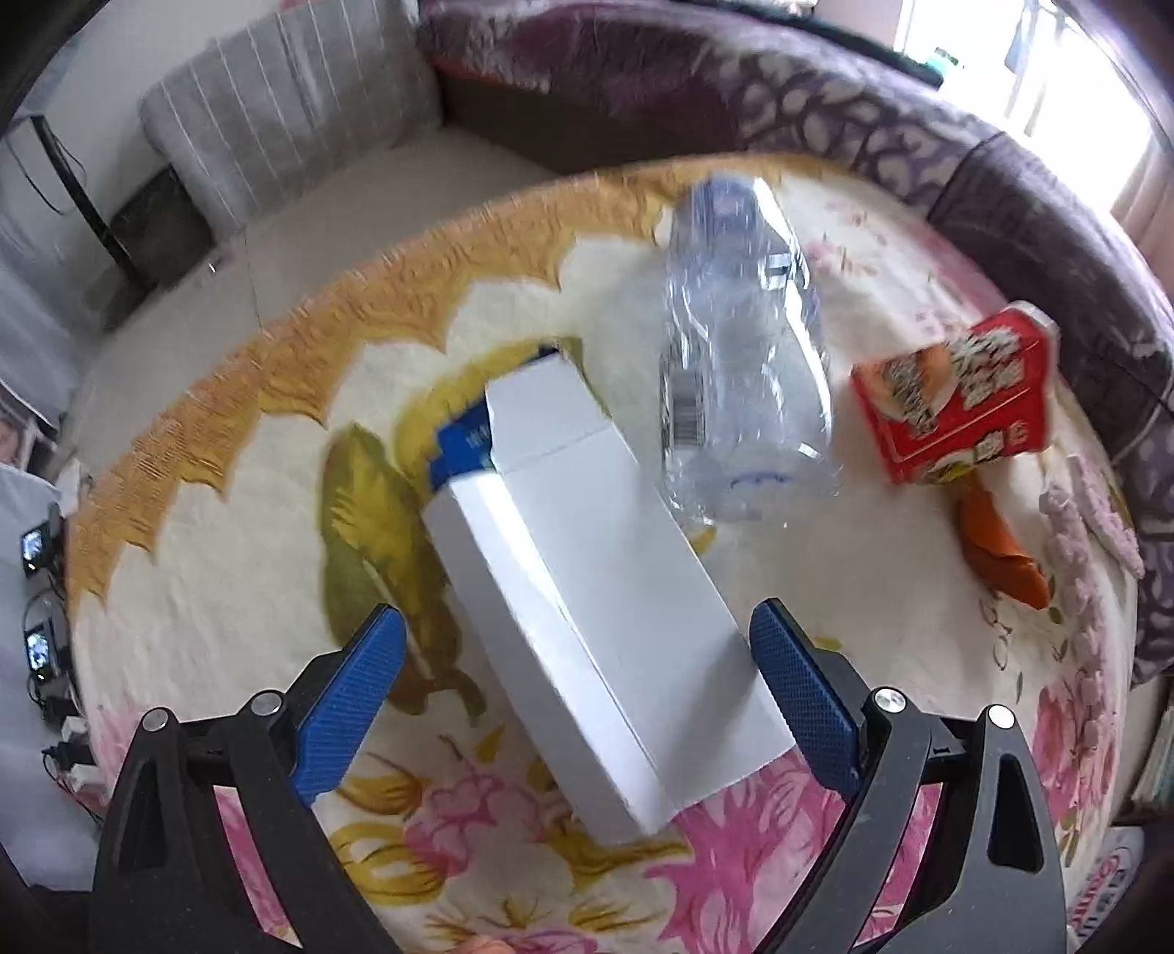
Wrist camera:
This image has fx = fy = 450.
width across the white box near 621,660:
6 centimeters.
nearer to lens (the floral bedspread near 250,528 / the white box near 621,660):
The white box.
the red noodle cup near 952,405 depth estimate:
12 centimeters.
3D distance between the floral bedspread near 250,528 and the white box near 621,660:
16 centimeters.
